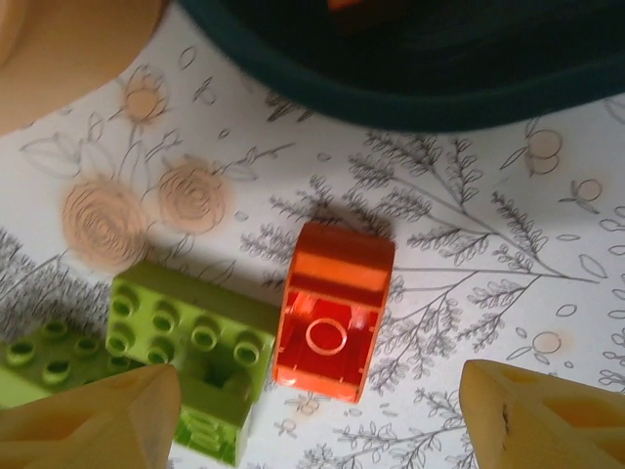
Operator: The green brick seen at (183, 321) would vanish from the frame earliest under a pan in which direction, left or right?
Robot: right
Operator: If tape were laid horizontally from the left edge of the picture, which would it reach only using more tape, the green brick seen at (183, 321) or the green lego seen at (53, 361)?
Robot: the green brick
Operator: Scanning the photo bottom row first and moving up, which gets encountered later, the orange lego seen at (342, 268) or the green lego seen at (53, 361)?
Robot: the orange lego
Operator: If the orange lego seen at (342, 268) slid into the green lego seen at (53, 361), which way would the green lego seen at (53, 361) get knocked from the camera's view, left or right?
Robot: left
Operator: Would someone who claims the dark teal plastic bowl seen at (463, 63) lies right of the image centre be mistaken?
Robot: no
